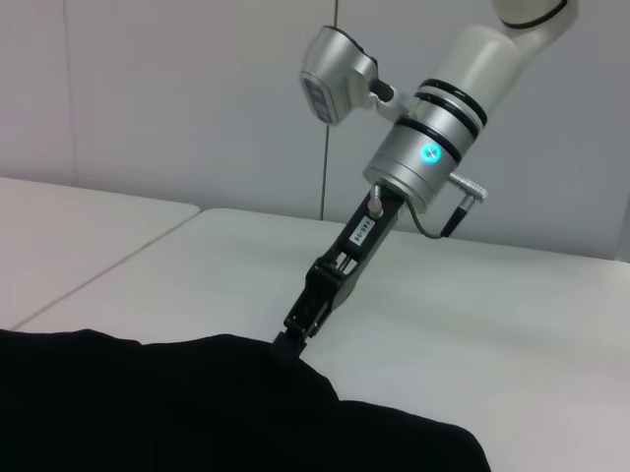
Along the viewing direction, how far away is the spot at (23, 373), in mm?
430 mm
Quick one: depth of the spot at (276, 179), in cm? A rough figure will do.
84 cm
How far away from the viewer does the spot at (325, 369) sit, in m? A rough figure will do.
0.46 m
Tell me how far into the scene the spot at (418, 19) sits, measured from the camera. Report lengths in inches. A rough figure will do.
29 in
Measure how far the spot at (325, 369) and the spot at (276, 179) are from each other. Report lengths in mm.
428 mm
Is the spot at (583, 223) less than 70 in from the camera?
yes
